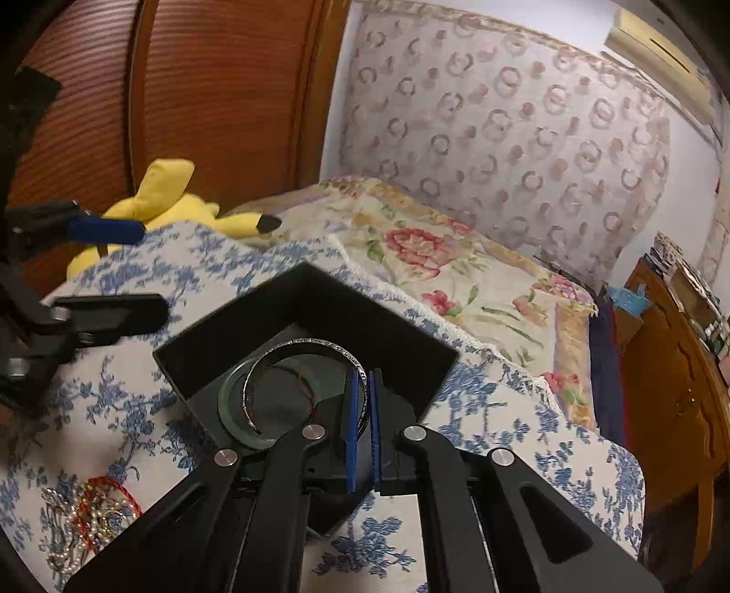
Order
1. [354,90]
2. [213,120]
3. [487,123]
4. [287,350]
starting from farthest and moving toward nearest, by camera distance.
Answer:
[354,90] > [487,123] > [213,120] > [287,350]

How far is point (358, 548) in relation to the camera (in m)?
0.114

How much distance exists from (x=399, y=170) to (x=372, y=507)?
2.048 m

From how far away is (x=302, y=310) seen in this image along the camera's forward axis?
0.219 meters

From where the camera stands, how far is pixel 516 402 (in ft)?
0.673

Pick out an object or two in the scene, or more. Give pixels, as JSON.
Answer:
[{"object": "flat ring", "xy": [228, 401]}, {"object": "bangle", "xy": [310, 346]}, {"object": "thin cord", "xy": [301, 378]}]

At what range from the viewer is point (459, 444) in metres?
0.173

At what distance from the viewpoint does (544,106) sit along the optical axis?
1.104 meters

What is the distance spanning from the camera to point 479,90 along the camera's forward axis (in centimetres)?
125.3

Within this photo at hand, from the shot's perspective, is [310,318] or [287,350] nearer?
[287,350]

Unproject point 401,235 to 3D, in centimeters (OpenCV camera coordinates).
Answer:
(13.9, -26.8, 101.2)

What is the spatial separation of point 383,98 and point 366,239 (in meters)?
1.404

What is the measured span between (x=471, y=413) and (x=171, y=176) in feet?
2.106

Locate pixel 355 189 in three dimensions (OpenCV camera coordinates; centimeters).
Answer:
(-3.5, -51.2, 114.7)

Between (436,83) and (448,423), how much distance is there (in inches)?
78.00

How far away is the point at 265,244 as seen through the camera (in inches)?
28.44

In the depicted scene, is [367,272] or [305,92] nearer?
[367,272]

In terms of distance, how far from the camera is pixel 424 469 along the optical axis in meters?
0.066
